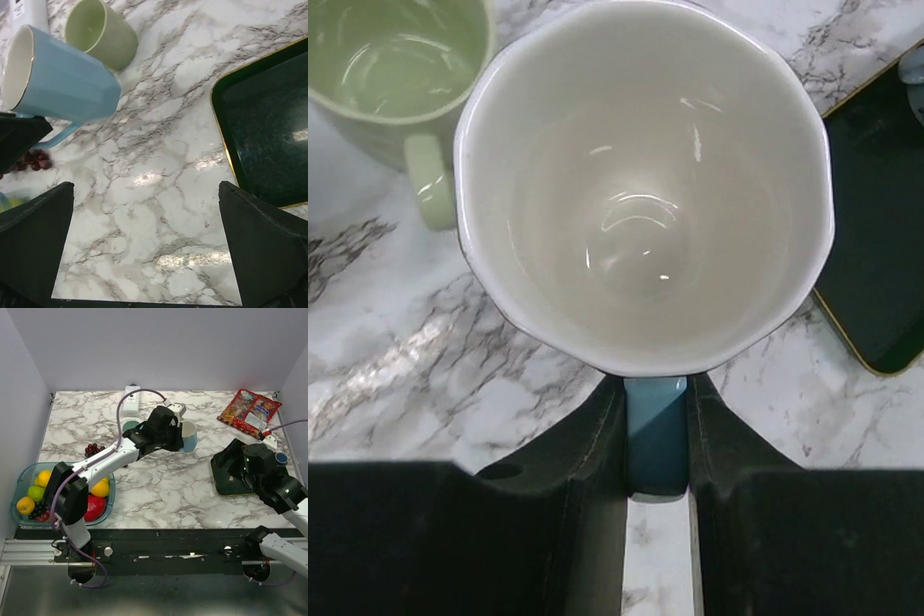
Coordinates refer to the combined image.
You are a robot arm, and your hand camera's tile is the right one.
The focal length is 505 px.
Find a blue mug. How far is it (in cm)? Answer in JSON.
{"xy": [643, 179], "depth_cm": 13.0}
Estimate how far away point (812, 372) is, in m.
0.363
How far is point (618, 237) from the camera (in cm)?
12.7
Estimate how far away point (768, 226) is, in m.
0.122
